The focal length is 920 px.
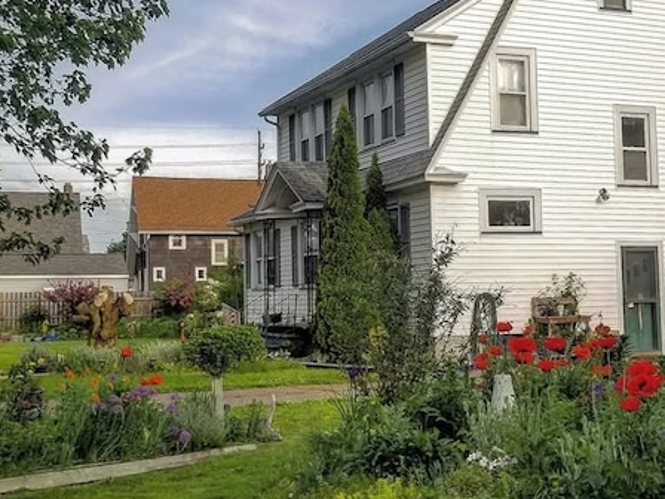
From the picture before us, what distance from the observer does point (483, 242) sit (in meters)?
18.0

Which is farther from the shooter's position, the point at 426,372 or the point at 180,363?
the point at 180,363

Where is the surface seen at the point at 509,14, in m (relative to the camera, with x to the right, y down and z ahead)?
(3.56, -4.72, 18.30)

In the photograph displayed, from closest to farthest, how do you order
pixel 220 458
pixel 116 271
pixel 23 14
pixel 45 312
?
1. pixel 23 14
2. pixel 220 458
3. pixel 45 312
4. pixel 116 271

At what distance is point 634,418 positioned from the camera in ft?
18.7

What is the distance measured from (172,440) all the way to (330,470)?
2.52 m

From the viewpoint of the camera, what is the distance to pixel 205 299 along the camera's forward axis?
3093 cm

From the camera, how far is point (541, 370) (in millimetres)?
6966

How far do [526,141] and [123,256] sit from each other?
141 ft

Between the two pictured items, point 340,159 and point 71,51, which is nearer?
point 71,51

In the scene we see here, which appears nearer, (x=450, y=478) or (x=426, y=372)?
(x=450, y=478)

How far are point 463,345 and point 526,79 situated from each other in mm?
11720

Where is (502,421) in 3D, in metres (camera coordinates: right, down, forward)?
(1.12, 1.13, 5.97)

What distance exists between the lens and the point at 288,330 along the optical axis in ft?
67.7

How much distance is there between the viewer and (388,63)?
19.5 m

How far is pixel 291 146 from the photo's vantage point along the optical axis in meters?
25.3

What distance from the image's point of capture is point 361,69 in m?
20.5

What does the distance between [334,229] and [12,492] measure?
11666mm

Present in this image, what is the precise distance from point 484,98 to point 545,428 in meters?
13.3

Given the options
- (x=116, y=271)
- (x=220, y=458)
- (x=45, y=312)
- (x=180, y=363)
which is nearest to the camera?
(x=220, y=458)

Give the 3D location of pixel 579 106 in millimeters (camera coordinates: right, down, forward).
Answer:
(5191, -3011, 19065)

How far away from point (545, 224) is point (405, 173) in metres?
3.06

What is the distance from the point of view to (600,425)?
567cm
